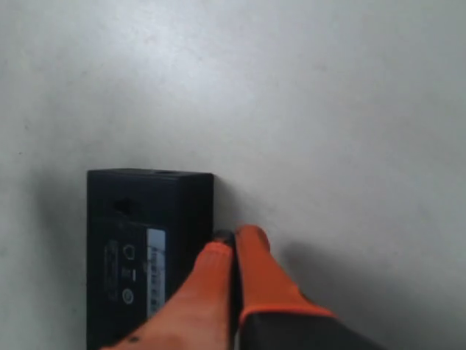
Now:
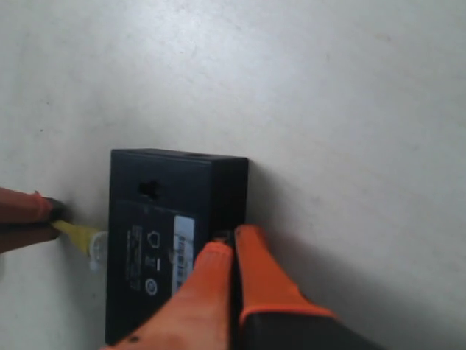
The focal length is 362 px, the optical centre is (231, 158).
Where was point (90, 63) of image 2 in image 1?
[65, 89]
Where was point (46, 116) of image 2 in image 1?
[24, 140]
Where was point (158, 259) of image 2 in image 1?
[133, 269]
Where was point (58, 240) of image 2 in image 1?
[38, 257]
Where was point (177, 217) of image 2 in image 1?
[149, 230]
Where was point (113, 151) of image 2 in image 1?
[89, 172]
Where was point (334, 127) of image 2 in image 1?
[285, 144]
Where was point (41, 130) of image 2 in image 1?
[19, 153]
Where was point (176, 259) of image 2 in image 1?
[149, 268]
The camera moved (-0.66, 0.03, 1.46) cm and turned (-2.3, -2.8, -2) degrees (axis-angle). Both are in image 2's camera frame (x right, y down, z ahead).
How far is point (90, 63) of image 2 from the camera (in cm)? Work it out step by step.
In image 1: (65, 89)
Lens distortion: small
Without the rotation = (65, 89) rotated by (2.3, 2.8, 2) degrees = (87, 70)
Disparity in y = 70 - 63 = 7 px, too small to triangulate
Depth by eye: about 18.5 cm
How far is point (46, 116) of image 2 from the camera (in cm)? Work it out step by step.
In image 1: (24, 140)
Lens distortion: small
Without the rotation = (24, 140) rotated by (2.3, 2.8, 2) degrees = (47, 119)
Disparity in y = 119 - 116 = 3 px, too small to triangulate
Depth by eye: about 21.0 cm
